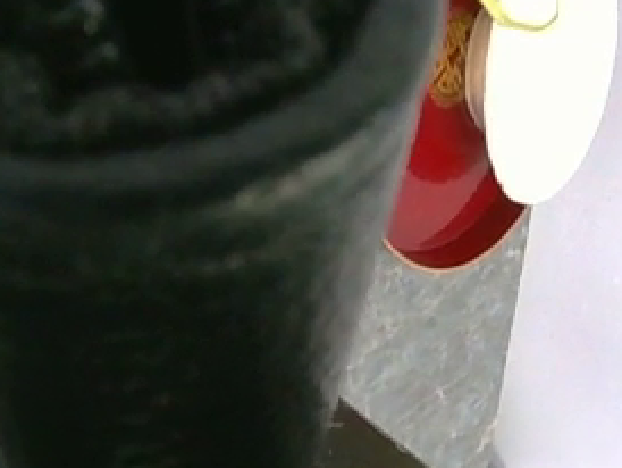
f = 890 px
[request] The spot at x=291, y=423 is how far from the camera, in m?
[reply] 0.059
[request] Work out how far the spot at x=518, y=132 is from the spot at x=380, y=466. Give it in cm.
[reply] 60.5
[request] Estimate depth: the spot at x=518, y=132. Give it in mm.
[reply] 669
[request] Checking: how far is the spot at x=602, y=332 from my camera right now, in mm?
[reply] 814
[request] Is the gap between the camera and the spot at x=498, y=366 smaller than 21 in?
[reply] No.
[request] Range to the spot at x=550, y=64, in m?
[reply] 0.702
